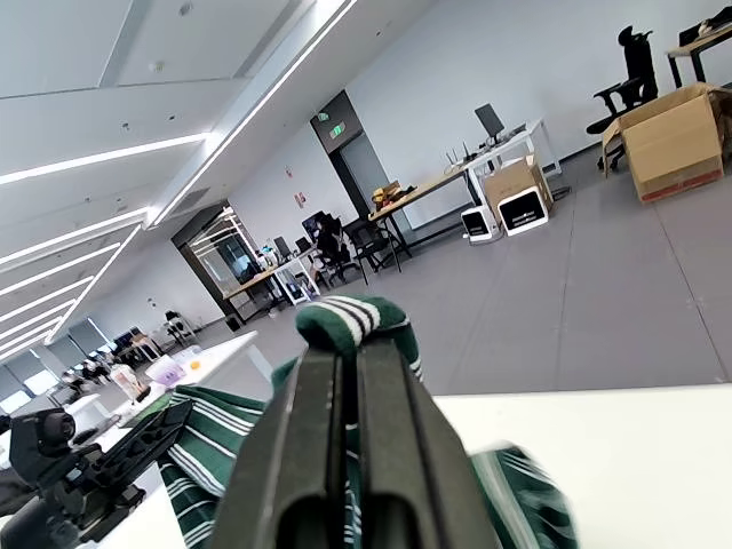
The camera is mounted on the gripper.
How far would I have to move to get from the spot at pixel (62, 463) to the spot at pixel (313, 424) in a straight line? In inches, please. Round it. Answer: about 13 in
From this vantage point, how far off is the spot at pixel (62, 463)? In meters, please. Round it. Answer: about 0.27 m
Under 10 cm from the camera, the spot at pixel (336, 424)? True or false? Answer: true
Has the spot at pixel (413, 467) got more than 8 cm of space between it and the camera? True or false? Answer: false
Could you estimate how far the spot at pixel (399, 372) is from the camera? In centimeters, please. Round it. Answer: about 7 cm
